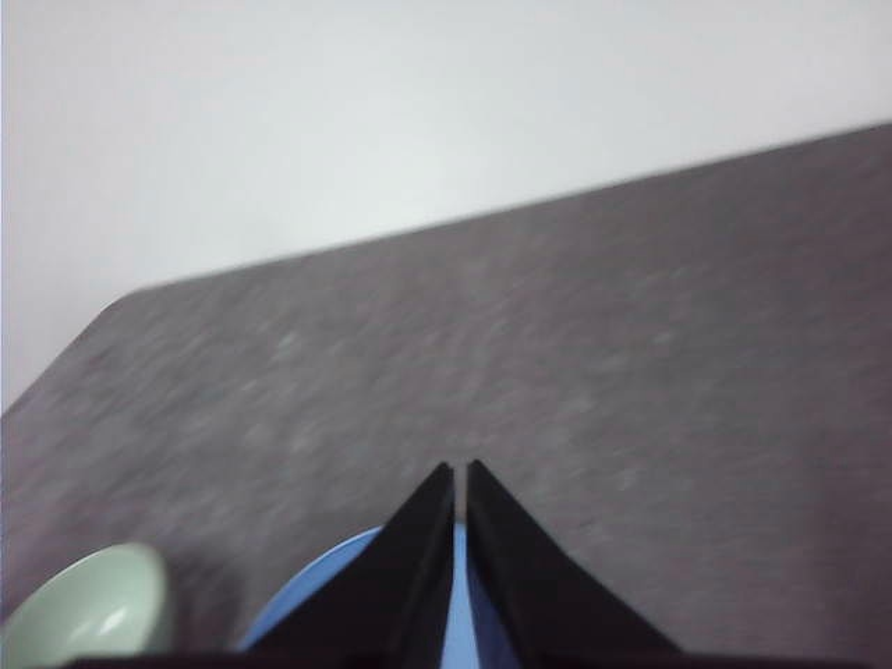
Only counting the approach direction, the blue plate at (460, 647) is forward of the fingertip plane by 16.8 centimeters.
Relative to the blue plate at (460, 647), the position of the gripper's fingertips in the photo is higher.
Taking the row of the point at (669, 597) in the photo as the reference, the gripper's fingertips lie above it.
